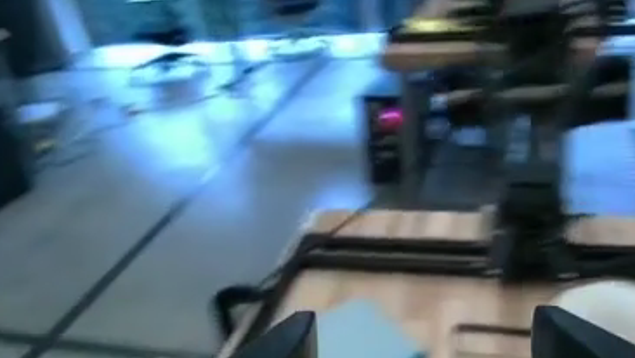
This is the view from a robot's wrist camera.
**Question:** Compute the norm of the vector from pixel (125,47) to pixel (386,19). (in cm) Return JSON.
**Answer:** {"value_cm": 268.0}

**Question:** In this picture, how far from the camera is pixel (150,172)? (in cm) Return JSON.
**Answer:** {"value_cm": 376.2}

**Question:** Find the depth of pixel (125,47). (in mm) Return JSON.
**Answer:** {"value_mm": 5945}

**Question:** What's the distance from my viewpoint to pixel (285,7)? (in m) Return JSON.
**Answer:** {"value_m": 5.122}

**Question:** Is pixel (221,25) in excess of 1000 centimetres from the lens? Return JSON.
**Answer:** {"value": false}

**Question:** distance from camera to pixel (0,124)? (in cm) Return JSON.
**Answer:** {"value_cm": 349.8}

